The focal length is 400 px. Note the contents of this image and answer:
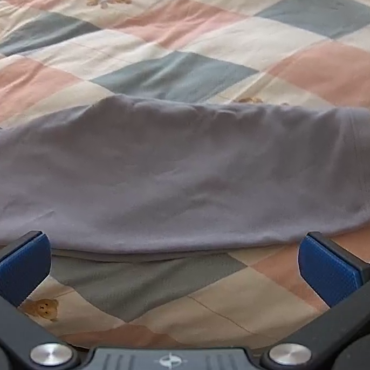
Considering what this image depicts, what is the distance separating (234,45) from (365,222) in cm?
31.6

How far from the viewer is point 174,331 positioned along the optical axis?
0.421 metres

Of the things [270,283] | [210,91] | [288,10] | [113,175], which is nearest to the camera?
[270,283]

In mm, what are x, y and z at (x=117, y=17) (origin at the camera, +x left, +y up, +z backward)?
(111, 277, -625)

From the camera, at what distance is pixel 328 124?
0.443 m

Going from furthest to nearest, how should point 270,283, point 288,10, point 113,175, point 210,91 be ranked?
point 288,10
point 210,91
point 113,175
point 270,283

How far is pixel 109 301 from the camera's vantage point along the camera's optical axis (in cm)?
41.8

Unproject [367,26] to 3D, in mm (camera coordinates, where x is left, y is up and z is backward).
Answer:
(-296, 248, -567)

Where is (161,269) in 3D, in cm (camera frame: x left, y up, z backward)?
(2.5, -8.9, -41.7)

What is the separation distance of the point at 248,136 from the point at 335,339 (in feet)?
1.353

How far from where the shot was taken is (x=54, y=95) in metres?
0.528

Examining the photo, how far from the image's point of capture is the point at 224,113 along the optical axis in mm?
474

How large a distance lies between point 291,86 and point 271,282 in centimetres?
25.9

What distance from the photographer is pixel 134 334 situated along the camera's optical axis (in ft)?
1.395

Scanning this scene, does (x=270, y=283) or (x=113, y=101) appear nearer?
(x=270, y=283)

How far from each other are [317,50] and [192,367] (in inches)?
22.24

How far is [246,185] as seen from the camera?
1.461 feet

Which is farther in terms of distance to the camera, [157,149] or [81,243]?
[157,149]

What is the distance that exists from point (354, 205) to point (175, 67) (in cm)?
31.1

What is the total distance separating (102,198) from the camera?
45.0 centimetres

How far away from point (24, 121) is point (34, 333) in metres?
0.499

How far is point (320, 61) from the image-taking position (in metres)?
0.529

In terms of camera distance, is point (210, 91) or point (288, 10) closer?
point (210, 91)
